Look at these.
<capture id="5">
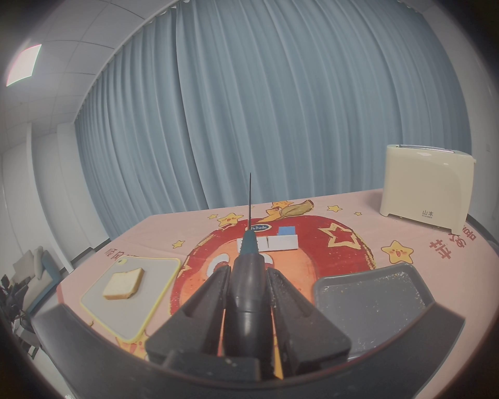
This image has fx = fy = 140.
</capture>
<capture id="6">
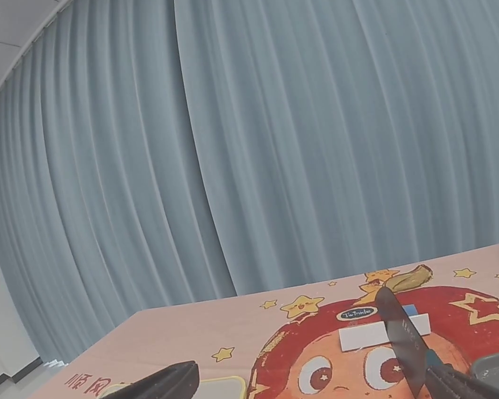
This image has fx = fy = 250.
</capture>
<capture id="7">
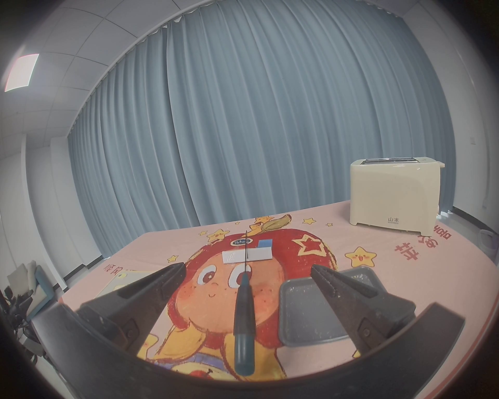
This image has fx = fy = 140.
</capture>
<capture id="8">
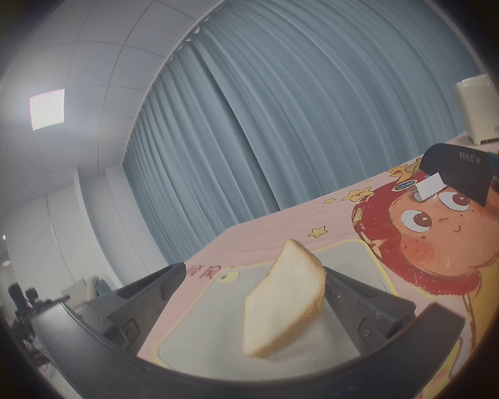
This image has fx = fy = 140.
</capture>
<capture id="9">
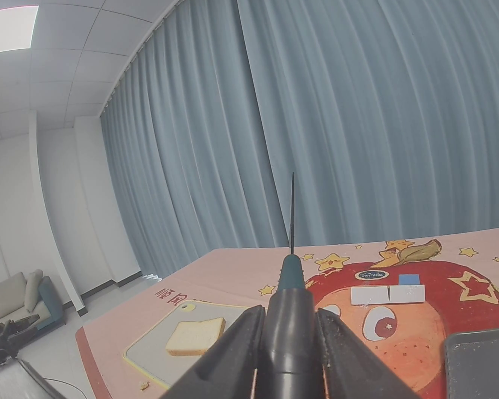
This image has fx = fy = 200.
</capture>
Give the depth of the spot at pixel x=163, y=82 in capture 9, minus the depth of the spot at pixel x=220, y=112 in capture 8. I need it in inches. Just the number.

26.8

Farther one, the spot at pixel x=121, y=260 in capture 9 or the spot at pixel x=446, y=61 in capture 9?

spot at pixel x=121, y=260 in capture 9

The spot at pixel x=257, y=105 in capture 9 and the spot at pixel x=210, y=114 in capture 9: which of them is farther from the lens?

spot at pixel x=210, y=114 in capture 9

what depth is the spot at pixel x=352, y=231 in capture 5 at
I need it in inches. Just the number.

9.0

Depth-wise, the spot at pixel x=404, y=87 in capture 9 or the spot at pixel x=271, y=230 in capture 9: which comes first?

spot at pixel x=404, y=87 in capture 9

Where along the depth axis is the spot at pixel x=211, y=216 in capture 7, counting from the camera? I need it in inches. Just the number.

43.7

